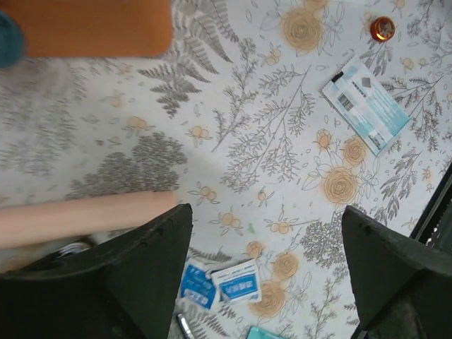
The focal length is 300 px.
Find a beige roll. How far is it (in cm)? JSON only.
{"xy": [10, 227], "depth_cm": 24.5}
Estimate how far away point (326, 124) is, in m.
0.33
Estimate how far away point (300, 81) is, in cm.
32.2
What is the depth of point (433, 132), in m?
0.36
